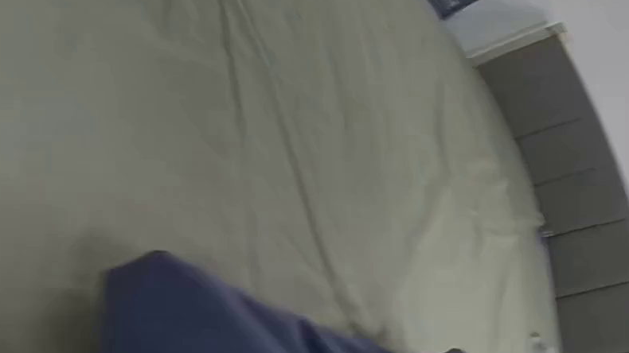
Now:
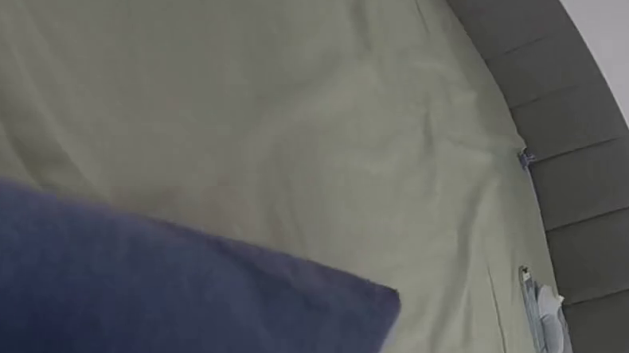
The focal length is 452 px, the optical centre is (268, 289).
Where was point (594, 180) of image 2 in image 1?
[601, 256]
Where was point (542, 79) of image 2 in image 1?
[563, 160]
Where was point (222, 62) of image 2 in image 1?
[391, 222]
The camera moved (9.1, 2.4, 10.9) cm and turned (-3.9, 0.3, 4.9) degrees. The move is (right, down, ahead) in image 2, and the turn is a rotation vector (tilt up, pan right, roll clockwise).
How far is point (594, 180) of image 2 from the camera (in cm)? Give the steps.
In image 1: (601, 256)
Lens distortion: too large to triangulate
Estimated depth ≈ 83.1 cm
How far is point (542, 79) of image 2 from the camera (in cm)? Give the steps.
In image 1: (563, 160)
Lens distortion: too large to triangulate
Estimated depth ≈ 86.6 cm
